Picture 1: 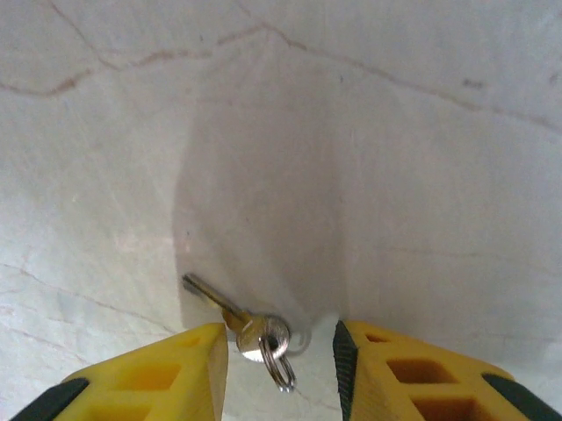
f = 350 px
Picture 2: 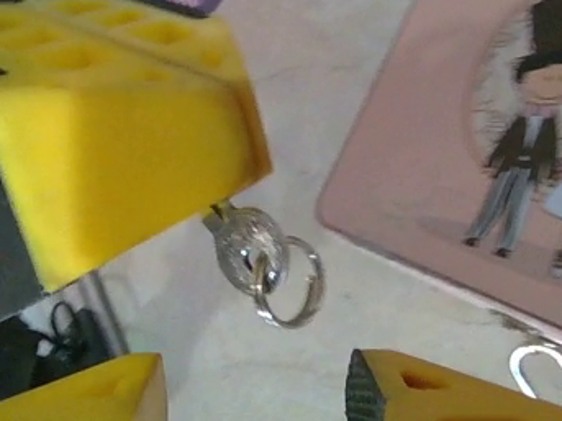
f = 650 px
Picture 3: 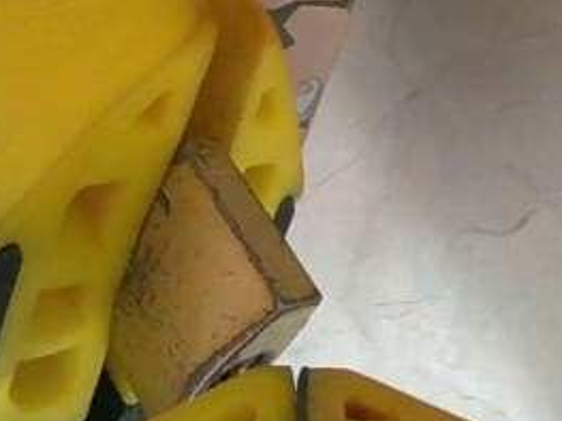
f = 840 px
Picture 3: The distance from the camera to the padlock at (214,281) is 0.10 meters.
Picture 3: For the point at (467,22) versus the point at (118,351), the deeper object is the point at (467,22).
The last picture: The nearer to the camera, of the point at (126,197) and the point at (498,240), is the point at (126,197).
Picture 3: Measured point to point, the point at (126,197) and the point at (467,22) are 0.16 meters apart.
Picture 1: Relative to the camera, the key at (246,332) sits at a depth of 0.09 meters.
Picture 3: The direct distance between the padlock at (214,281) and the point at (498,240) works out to 0.15 meters.
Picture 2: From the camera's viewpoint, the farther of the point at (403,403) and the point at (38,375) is the point at (38,375).
